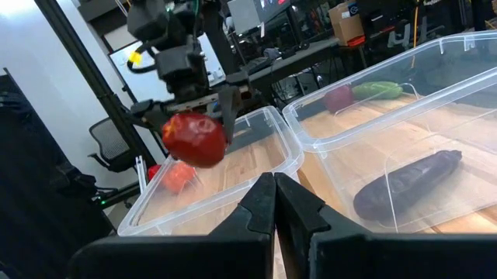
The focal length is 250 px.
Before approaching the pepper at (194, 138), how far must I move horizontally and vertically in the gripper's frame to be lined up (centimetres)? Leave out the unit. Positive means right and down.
-8.7, 5.5
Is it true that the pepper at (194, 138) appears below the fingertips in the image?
no
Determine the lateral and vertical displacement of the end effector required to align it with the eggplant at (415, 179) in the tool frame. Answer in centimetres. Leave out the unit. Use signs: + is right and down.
13.9, 6.1
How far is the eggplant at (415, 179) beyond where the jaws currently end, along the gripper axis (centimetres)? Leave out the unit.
11.1
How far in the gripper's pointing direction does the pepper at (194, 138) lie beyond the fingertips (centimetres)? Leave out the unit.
20.8
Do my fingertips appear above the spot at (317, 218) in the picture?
yes
